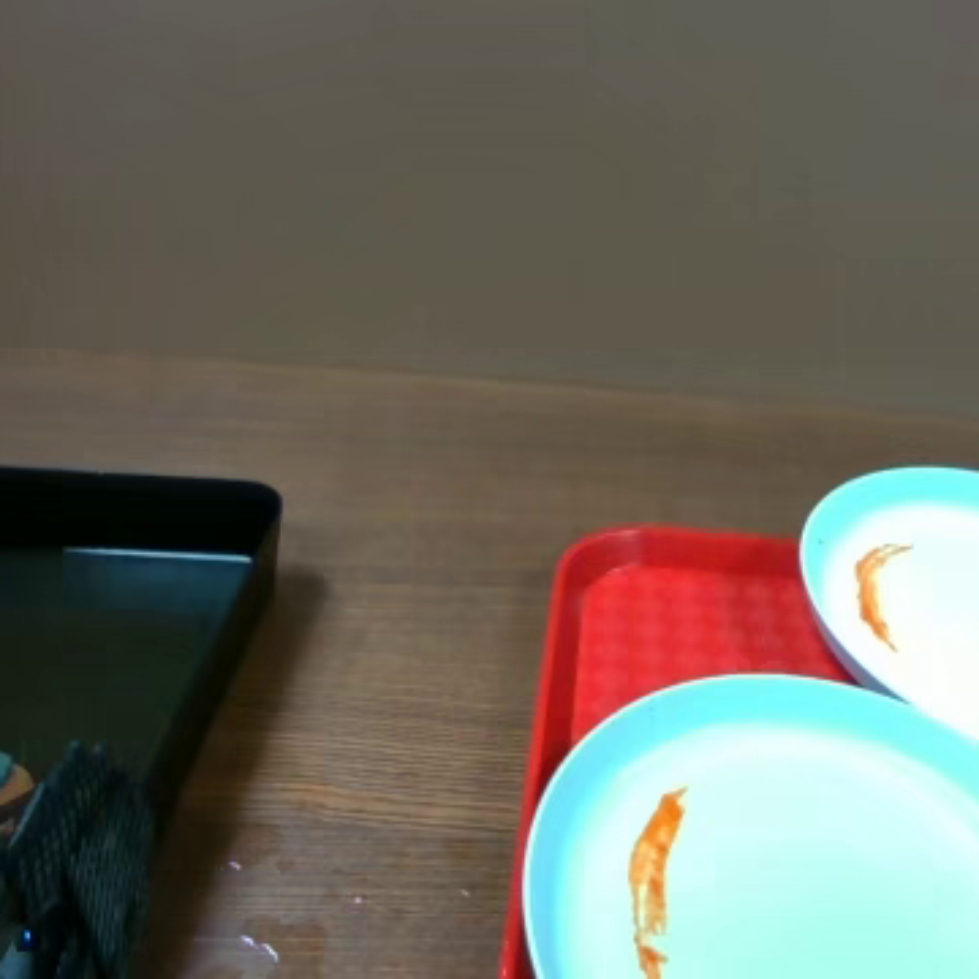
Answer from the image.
> Hooking the tray at x=651, y=599 and towing it rightward across the picture would take it which way, toward the centre or away from the centre?
away from the centre
> If you kept only the pixel columns with index below width / 2, would the part of the tray at x=651, y=599 still be visible?
no
